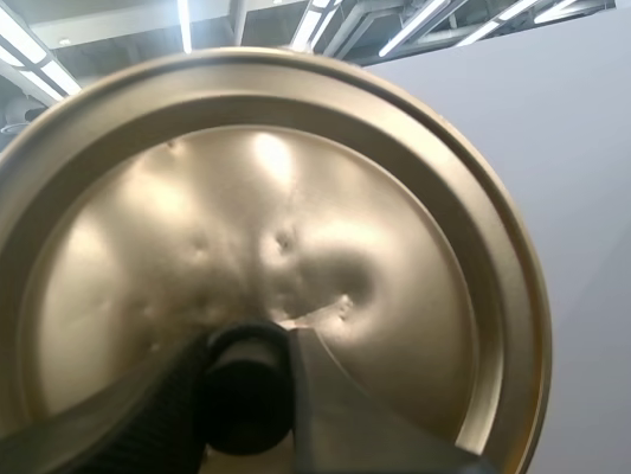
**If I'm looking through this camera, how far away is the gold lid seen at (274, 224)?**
14.8 centimetres

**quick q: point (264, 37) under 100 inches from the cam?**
No

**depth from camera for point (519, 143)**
57.2 centimetres

